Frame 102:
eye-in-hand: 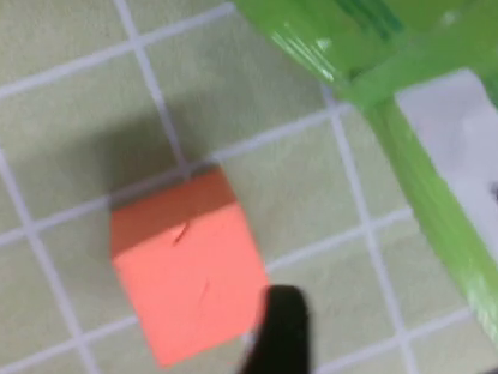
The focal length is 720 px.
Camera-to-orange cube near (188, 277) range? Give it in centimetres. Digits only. 19
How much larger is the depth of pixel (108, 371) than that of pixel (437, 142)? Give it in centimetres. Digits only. 7
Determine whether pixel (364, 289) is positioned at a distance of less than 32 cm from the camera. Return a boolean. true
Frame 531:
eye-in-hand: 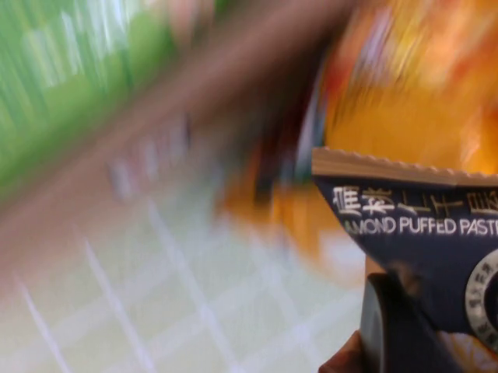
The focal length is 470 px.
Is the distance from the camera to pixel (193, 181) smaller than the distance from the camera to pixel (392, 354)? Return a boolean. false
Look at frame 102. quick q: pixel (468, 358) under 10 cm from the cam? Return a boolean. false
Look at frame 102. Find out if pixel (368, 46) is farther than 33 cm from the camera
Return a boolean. false
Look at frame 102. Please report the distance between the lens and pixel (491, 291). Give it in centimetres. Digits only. 16
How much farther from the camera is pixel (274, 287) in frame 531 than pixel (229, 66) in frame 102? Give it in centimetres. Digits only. 11
